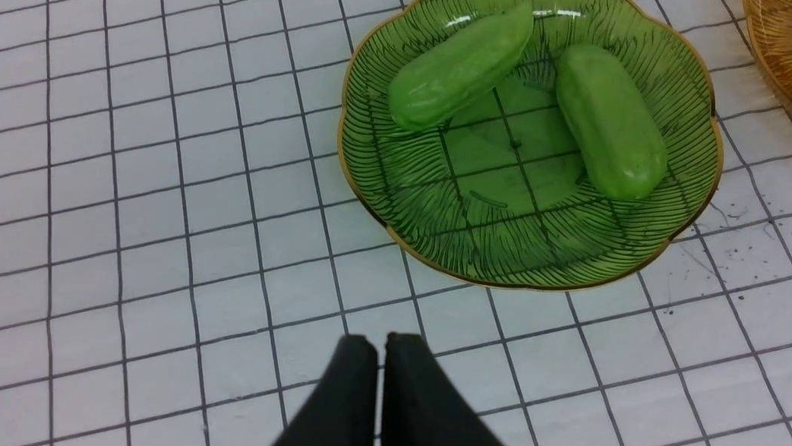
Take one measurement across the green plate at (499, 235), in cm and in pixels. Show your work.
True size ≈ 24.4 cm
Opposite edges: (339, 129), (720, 133)
Size in pixels = √((720 - 339)² + (133 - 129)²) = 381 px
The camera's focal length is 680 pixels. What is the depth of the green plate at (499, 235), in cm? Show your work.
Distance from the camera = focal length × true size / size in pixels = 680 × 24.4 / 381 = 43.5 cm
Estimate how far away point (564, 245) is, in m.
0.449
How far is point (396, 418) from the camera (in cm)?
9.7
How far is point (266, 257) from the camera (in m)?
0.465
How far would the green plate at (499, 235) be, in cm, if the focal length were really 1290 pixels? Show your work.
Distance from the camera = focal length × true size / size in pixels = 1290 × 24.4 / 381 = 82.6 cm
